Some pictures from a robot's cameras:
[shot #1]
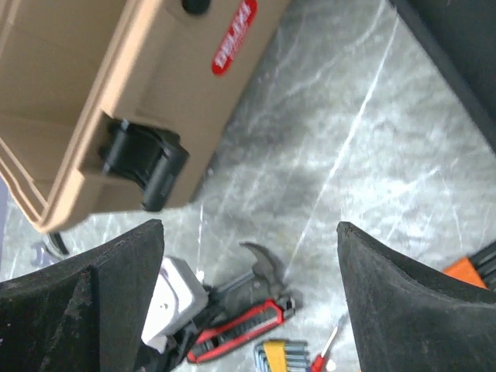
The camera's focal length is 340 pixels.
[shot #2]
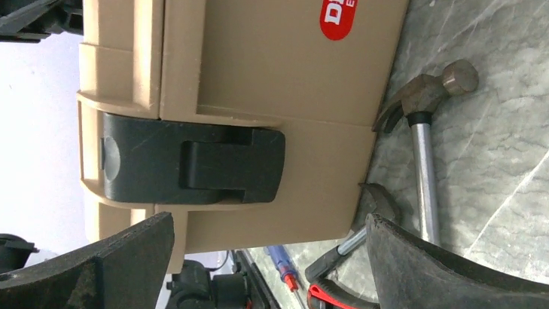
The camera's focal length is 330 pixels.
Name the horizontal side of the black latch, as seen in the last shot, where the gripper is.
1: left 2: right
2
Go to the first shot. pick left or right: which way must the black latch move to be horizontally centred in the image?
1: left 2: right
2
